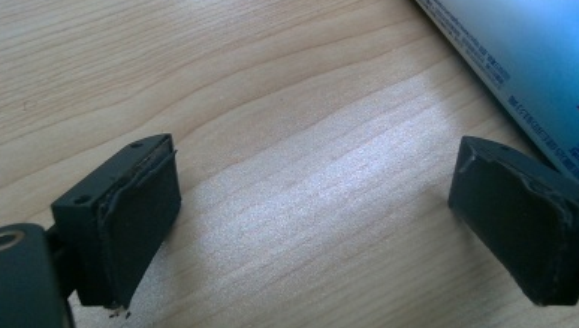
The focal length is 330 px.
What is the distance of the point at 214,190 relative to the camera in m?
0.10

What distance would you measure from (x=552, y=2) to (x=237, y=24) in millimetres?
107

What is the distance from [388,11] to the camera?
0.14 m

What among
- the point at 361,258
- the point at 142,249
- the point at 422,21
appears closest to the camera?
the point at 142,249

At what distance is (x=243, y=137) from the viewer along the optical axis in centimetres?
11.2

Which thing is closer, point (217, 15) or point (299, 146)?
point (299, 146)

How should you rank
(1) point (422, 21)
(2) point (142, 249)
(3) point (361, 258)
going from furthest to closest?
1. (1) point (422, 21)
2. (3) point (361, 258)
3. (2) point (142, 249)

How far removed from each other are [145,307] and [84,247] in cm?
3.8

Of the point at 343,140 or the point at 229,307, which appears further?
the point at 343,140

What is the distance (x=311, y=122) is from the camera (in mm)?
115

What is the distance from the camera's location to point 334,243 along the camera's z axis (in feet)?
0.32

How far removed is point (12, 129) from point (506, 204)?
149 mm

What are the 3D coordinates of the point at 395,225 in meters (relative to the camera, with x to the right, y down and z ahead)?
(0.033, 0.019, 0.101)

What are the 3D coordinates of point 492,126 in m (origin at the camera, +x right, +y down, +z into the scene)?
(0.073, -0.013, 0.115)

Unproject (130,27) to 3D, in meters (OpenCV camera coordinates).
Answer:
(-0.064, -0.055, 0.131)

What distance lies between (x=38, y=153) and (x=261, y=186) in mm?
76

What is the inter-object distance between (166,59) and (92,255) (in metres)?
0.09

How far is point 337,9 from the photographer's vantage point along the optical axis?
0.444 feet

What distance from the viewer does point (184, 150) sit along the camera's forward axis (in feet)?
0.36

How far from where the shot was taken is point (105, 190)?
0.07 metres

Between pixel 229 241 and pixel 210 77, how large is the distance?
6.2 cm

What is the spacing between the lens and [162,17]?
0.13m
